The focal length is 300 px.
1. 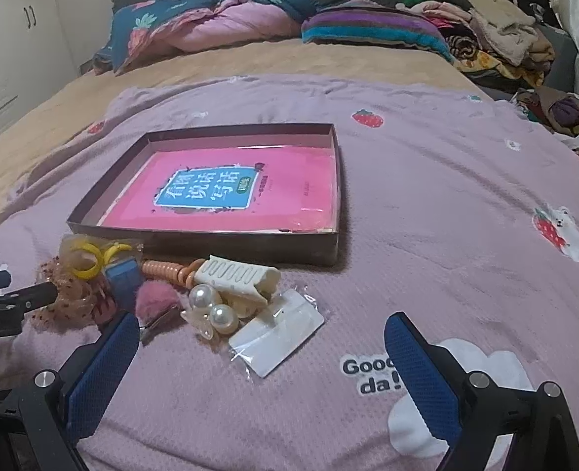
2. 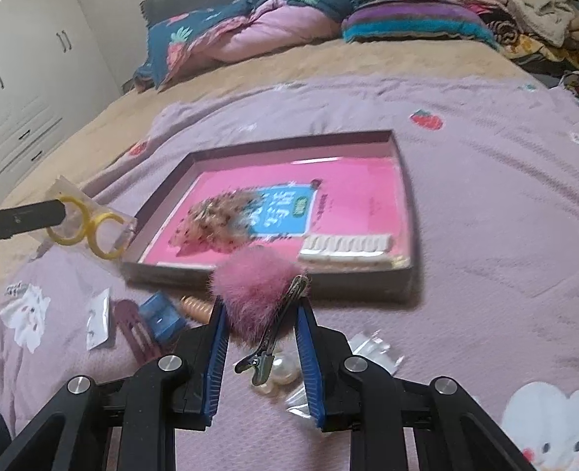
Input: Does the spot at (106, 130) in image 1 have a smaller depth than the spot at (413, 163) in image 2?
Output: No
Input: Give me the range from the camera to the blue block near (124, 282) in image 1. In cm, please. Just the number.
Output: 24.1
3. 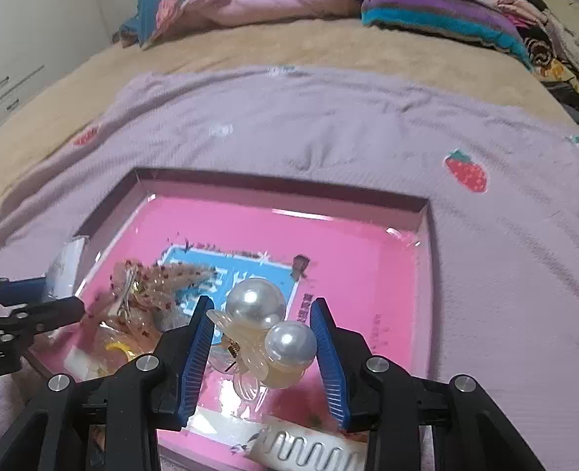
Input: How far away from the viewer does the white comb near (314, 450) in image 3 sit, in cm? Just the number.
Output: 12.5
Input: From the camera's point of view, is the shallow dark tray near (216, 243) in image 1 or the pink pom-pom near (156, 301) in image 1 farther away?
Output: shallow dark tray
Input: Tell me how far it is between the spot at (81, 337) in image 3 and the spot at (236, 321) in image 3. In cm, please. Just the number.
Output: 17.9
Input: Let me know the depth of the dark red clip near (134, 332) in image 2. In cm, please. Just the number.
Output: 25.7
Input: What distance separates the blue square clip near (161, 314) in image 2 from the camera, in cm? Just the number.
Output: 24.2
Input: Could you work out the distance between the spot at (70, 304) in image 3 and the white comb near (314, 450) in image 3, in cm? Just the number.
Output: 17.1
